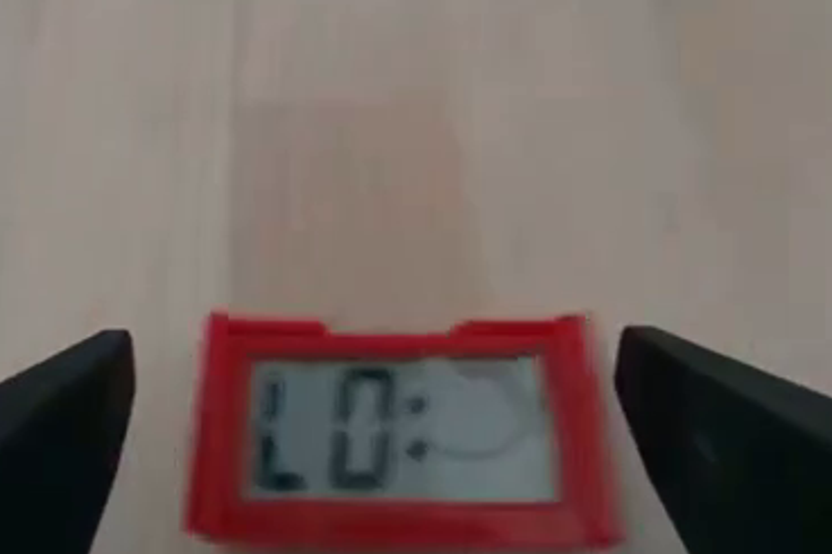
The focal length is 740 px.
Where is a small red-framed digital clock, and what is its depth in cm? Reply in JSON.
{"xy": [347, 455], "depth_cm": 11.7}
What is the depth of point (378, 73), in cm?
16.1
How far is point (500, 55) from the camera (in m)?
0.161
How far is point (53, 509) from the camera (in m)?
0.082
